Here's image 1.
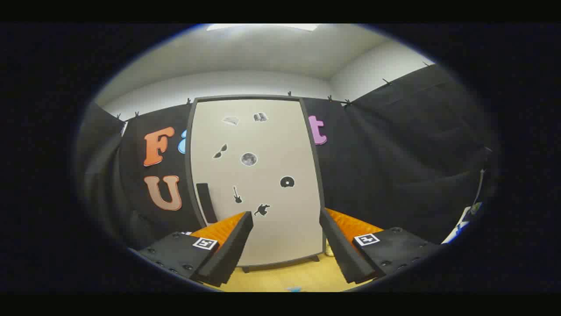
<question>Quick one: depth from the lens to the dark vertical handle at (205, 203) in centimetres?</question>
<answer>Around 32.5 cm.</answer>
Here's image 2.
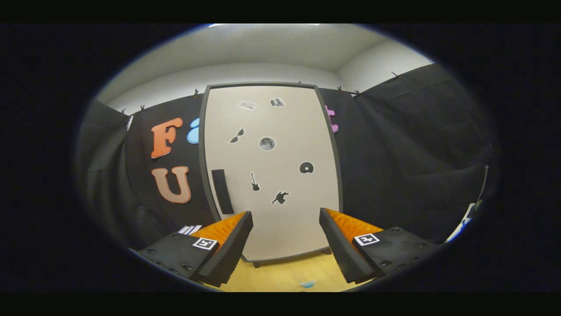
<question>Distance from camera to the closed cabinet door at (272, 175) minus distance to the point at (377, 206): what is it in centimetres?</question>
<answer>Around -59.9 cm.</answer>
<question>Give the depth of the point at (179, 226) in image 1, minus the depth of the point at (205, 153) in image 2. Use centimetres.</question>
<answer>31.8 cm.</answer>
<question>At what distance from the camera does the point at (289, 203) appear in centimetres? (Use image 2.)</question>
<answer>Around 38.2 cm.</answer>
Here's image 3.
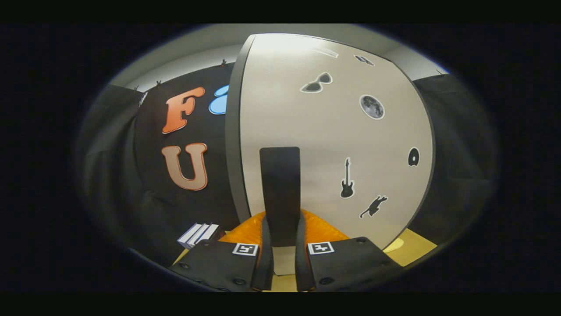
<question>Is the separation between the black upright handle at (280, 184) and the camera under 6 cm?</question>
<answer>No.</answer>
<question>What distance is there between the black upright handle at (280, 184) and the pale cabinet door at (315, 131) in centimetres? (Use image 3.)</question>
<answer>Around 8.0 cm.</answer>
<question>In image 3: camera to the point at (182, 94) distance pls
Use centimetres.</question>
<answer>Around 61.8 cm.</answer>
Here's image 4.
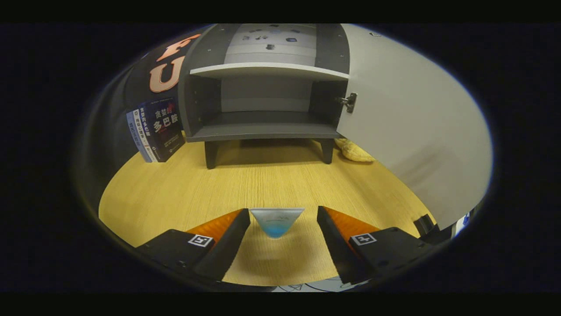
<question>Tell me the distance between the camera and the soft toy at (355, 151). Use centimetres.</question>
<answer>Around 45.4 cm.</answer>
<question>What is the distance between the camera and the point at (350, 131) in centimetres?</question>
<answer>Around 34.6 cm.</answer>
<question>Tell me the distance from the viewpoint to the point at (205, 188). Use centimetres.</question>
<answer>Around 31.2 cm.</answer>
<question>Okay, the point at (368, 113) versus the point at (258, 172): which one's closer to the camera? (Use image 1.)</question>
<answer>The point at (258, 172).</answer>
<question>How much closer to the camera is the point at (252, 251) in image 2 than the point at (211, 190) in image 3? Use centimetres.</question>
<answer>25.6 cm.</answer>
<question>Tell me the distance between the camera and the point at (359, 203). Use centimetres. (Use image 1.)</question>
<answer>Around 104.2 cm.</answer>
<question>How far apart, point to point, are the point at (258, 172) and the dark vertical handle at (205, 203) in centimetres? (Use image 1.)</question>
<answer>Around 17.3 cm.</answer>
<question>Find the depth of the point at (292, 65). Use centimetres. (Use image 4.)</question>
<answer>Around 28.1 cm.</answer>
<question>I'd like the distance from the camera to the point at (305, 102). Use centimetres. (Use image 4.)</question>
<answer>Around 63.3 cm.</answer>
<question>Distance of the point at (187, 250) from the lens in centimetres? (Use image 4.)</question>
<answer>Around 5.3 cm.</answer>
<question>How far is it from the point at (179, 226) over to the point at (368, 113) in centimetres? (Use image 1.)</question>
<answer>Around 177.2 cm.</answer>
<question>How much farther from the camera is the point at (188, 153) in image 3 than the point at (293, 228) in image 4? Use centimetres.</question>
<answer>35.0 cm.</answer>
